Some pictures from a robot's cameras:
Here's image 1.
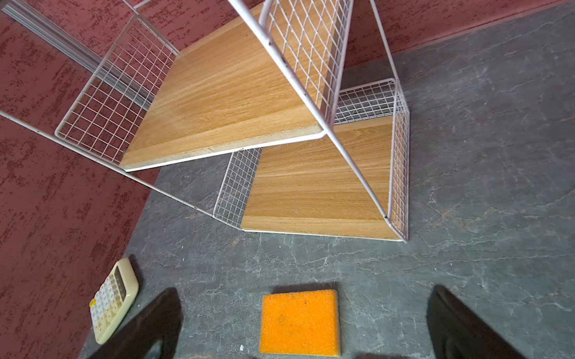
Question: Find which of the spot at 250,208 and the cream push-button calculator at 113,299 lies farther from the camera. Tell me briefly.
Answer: the cream push-button calculator at 113,299

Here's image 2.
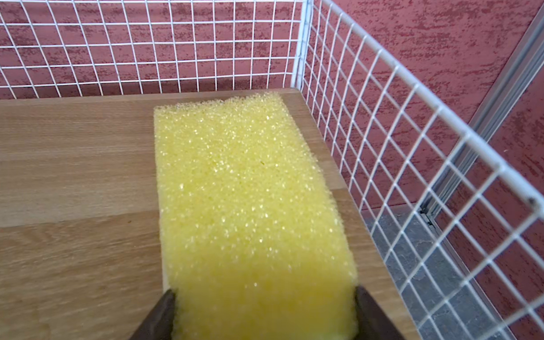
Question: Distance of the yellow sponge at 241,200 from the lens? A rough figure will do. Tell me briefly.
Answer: Estimated at 11cm.

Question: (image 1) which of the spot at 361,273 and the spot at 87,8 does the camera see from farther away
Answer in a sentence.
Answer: The farther one is the spot at 87,8.

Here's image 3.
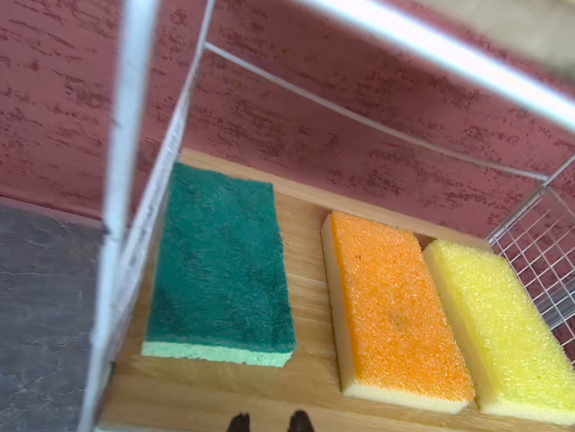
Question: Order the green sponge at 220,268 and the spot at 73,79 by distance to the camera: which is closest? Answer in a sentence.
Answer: The green sponge at 220,268 is nearer.

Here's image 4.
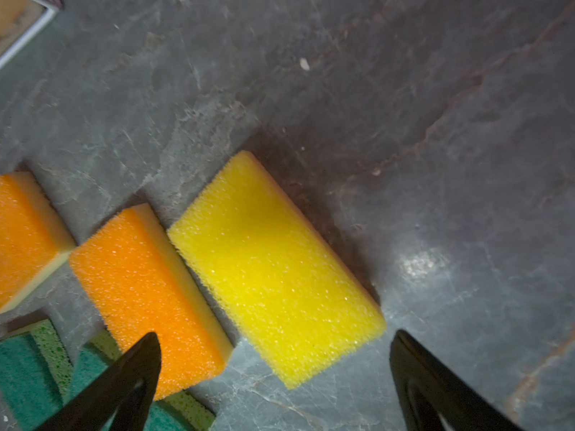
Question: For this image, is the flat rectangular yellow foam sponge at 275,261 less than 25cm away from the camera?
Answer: yes

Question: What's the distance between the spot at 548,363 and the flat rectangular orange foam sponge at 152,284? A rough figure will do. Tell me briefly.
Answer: Looks like 22cm.

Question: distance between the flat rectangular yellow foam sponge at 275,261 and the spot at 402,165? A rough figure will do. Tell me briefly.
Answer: Somewhere around 8cm.

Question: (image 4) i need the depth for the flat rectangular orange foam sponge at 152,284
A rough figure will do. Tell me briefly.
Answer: 15cm from the camera.

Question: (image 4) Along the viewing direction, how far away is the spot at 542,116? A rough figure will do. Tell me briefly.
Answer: Around 11cm.

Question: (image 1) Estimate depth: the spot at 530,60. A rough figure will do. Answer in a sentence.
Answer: I'd estimate 34cm.

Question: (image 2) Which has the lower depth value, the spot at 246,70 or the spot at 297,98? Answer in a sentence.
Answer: The spot at 297,98 is nearer.

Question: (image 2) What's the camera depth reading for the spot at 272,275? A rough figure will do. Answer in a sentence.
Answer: That's 10cm.

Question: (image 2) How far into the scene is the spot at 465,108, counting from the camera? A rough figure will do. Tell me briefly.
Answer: About 55cm from the camera.

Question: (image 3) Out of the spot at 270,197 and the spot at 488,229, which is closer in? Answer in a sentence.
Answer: The spot at 270,197 is closer.

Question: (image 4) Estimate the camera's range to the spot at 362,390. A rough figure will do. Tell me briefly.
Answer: Estimated at 16cm.

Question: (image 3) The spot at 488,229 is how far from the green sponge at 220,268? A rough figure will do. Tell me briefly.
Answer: About 53cm.

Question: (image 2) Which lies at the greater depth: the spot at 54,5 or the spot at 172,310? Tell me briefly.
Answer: the spot at 54,5

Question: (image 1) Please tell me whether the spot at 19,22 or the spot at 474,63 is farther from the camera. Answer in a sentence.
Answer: The spot at 19,22 is the farther one.

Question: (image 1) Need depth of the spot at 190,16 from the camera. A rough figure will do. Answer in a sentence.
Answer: It's about 53cm away.

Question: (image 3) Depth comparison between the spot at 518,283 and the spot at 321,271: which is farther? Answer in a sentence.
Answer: It's the spot at 518,283.

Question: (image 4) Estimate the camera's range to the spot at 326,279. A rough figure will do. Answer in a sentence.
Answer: It's about 13cm away.

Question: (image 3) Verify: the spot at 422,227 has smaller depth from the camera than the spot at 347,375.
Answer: no

